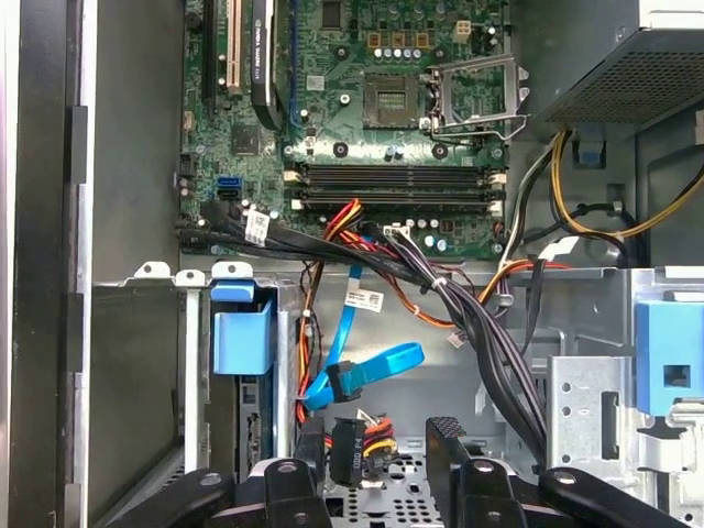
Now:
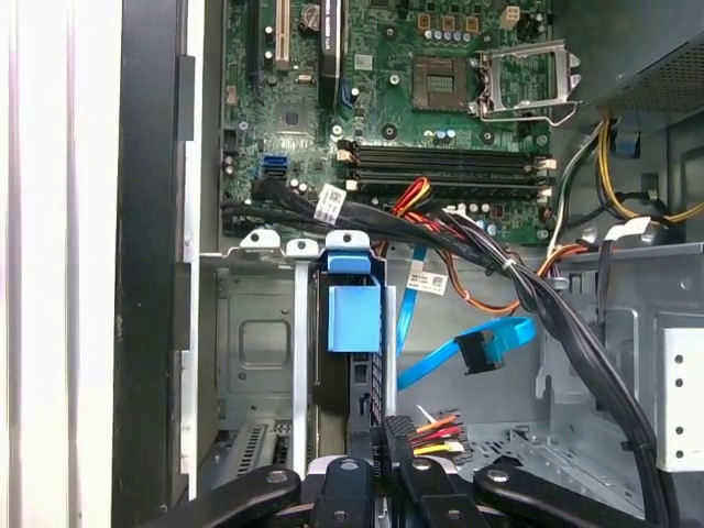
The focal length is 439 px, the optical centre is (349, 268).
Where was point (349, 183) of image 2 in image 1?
[294, 202]
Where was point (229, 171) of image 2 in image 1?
[184, 192]
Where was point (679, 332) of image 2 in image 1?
[567, 360]
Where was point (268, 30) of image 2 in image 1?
[222, 57]
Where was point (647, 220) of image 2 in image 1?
[574, 240]
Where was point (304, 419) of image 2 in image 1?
[195, 435]
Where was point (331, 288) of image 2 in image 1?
[217, 315]
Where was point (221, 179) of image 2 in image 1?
[181, 200]
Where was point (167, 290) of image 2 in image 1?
[58, 319]
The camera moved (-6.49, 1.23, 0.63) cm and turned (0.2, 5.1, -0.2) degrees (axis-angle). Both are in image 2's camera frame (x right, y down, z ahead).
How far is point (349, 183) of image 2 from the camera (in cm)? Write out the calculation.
Match in image 1: (294, 202)
Lens distortion: small
Without the rotation = (294, 202) rotated by (-0.2, -5.1, 0.2) degrees = (254, 202)
Disparity in x = 254 - 349 = -95 px
Pixels from centre = 254 - 349 = -95 px
Depth = (focal length · move right - pixels from centre · move ahead) / disparity = (439 · (-6.49) - (-95) · 0.63) / (-95) = (-2849.11 - (-59.85)) / (-95) = -2789.26 / (-95) = 29.4 cm
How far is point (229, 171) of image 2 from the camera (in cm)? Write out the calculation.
Match in image 1: (184, 192)
Lens distortion: small
Without the rotation = (184, 192) rotated by (-0.2, -5.1, 0.2) degrees = (138, 190)
Disparity in x = 138 - 229 = -91 px
Pixels from centre = 138 - 349 = -211 px
Depth = (focal length · move right - pixels from centre · move ahead) / disparity = (439 · (-6.49) - (-211) · 0.63) / (-91) = (-2849.11 - (-132.93)) / (-91) = -2716.18 / (-91) = 29.8 cm
